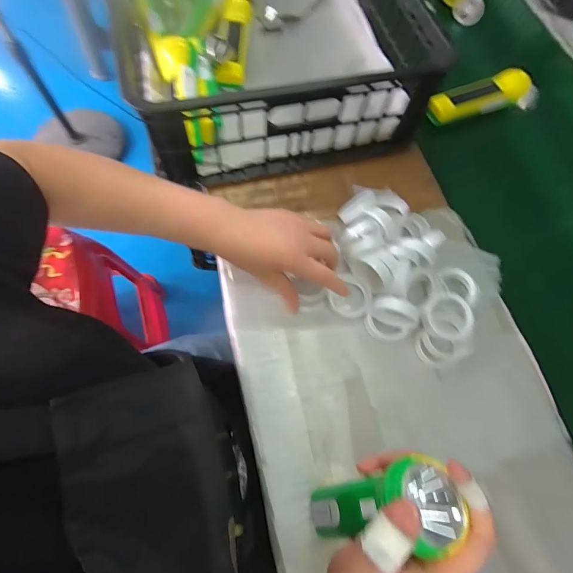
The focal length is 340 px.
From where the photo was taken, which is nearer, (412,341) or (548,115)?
(412,341)

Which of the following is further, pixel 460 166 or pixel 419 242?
pixel 460 166

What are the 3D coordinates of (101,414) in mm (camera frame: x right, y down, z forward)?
(-111, 77, 202)

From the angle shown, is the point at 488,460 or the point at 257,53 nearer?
the point at 488,460

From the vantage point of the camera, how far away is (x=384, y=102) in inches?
16.86

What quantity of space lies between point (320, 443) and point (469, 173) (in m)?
0.971

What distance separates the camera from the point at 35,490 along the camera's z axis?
158mm

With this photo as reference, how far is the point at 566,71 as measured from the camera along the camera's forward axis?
789 mm

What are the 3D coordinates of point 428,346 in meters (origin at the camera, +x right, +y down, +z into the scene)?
(0.167, 0.070, 0.394)

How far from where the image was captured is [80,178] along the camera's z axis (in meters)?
0.310

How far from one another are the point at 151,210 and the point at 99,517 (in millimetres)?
245

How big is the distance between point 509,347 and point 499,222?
75.9 cm

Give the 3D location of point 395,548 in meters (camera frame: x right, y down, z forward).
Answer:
(0.058, 0.141, 0.180)

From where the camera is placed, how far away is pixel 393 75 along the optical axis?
38.6 centimetres

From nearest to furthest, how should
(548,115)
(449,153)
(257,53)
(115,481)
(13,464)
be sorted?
(13,464) → (115,481) → (257,53) → (548,115) → (449,153)

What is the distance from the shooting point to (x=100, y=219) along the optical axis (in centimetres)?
33.1

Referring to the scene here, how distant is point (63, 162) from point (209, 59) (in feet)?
0.956

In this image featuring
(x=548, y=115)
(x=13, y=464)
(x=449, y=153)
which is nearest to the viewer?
(x=13, y=464)

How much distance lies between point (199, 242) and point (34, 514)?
240mm

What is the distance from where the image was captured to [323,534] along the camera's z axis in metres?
0.309

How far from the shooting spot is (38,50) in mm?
1231

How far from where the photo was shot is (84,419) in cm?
19.3

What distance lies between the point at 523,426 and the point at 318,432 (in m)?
0.226
